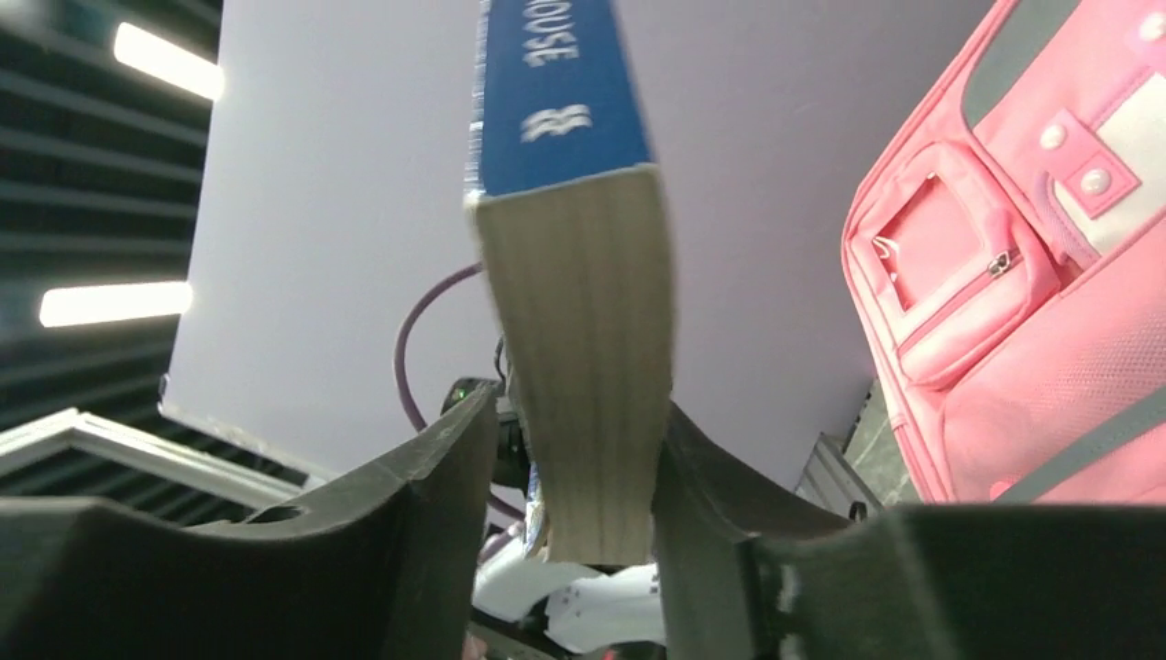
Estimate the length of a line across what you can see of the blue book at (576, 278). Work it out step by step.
True span ~ 2.8 cm
Endpoints: (492, 294), (671, 262)
Apparent span = sqrt((671 - 492)**2 + (294 - 262)**2) = 182 px
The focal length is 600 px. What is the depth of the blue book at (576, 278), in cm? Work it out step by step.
Distance = focal length * true span / apparent span = 600 * 2.8 / 182 = 9.2 cm
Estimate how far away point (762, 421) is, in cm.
73.1
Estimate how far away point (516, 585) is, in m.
0.483
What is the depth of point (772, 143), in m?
0.665
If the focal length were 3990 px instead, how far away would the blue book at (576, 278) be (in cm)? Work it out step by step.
Distance = focal length * true span / apparent span = 3990 * 2.8 / 182 = 61.4 cm
